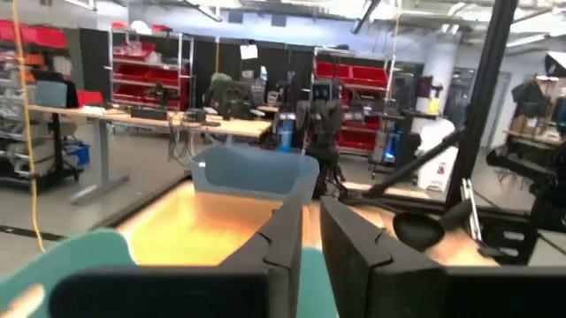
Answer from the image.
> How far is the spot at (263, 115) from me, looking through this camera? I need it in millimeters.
3137 mm
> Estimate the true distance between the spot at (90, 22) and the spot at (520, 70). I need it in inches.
252.1 in
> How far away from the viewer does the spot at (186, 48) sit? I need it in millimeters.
4054 mm
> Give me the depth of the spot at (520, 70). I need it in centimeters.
406.7 cm
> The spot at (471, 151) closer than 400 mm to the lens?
no
